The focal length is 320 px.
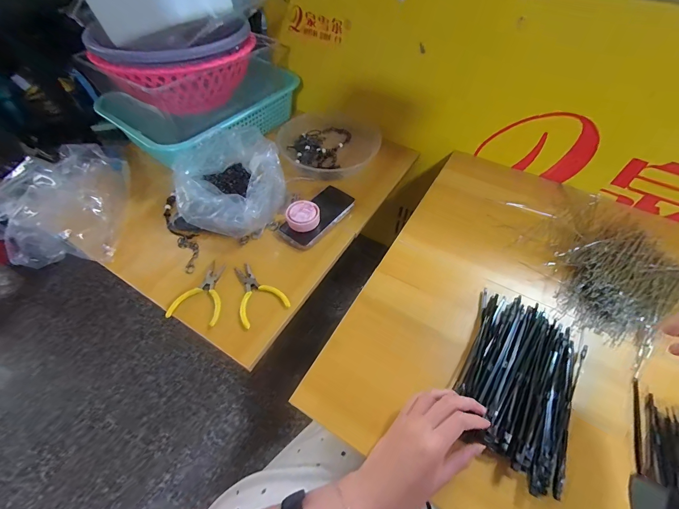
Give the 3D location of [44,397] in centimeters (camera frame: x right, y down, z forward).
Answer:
(-80.3, 38.9, 88.9)

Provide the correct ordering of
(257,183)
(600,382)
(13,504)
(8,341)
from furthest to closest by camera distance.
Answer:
(8,341) > (13,504) > (257,183) > (600,382)

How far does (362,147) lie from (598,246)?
475 mm

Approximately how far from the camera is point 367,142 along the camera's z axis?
720 millimetres

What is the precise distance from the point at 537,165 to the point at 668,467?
0.49 meters

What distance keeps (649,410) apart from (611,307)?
0.13 m

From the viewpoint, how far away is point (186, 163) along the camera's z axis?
0.58 m

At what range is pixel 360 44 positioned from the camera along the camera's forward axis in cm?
63.8

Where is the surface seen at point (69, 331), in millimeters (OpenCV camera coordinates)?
(-812, 231, 978)

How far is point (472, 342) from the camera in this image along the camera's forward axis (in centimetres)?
42.6

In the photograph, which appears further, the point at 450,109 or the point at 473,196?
the point at 450,109

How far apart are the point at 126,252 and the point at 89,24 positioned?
0.40 meters

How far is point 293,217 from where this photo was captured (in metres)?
0.58

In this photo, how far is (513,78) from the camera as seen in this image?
66.7cm

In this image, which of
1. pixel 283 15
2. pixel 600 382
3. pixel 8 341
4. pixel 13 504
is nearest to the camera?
pixel 600 382

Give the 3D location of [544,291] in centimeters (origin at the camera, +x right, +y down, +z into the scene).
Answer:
(30.6, 5.5, 48.0)

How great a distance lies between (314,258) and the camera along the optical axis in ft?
1.81

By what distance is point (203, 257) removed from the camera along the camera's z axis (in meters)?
0.57

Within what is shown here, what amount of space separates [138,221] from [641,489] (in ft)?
2.49

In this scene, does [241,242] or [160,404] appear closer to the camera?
[241,242]

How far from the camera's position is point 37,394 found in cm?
89.8

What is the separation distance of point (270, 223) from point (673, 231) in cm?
70.0

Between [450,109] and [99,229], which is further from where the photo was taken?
[450,109]
